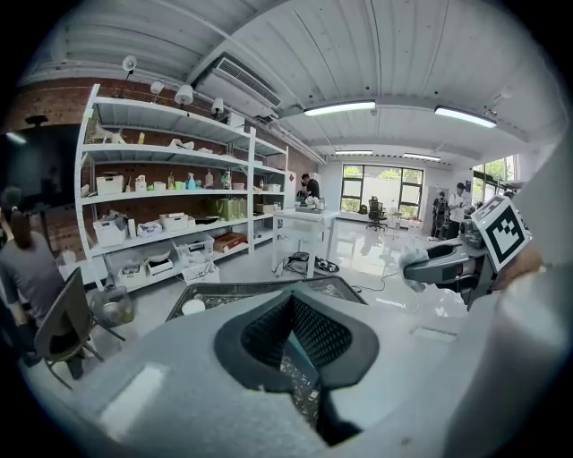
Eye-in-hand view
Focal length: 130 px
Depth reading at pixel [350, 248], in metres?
Around 2.56 m.
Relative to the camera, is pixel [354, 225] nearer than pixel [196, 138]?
No
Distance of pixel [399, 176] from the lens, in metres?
4.23 m, roughly.
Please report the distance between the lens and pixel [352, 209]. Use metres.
I'd estimate 5.29 m.
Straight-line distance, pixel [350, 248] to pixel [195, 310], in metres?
Just about 2.76 m.
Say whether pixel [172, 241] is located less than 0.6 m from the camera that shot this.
No
